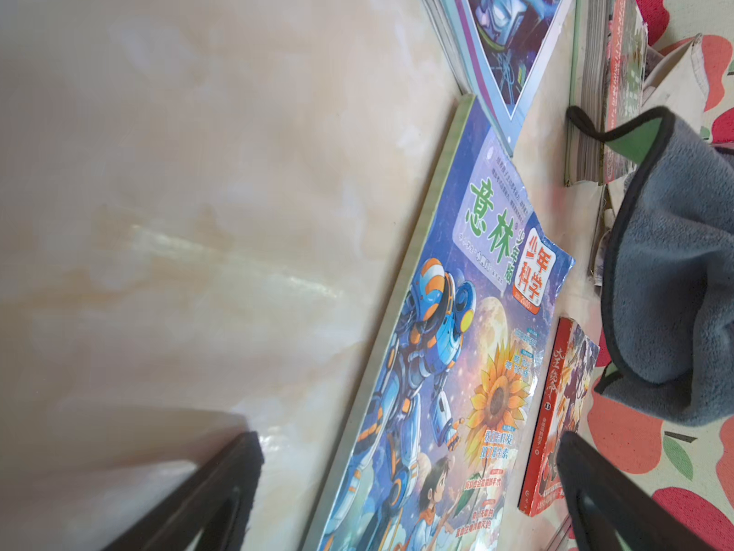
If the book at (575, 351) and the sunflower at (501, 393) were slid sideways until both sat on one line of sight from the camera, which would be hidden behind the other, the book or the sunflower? The book.
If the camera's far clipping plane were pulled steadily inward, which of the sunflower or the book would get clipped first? The book.
